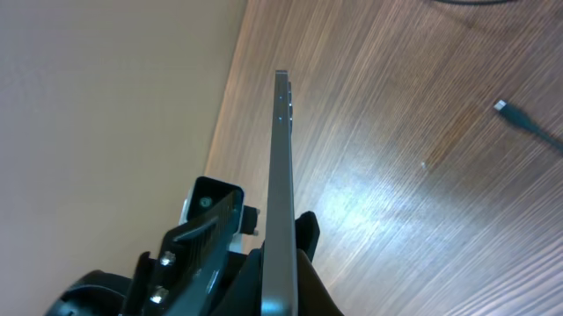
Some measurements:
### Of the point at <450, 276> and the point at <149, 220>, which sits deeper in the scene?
point at <149, 220>

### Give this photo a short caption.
A gripper above a wood-grain surface with a cable lying on it.

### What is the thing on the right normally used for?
It's a cable, normally used to charge or connect electronic devices.

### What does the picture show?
A black gripper with a long, thin grey part reaches over a brown wood-grain surface, with a cable ending in a metal-tipped plug at the right.

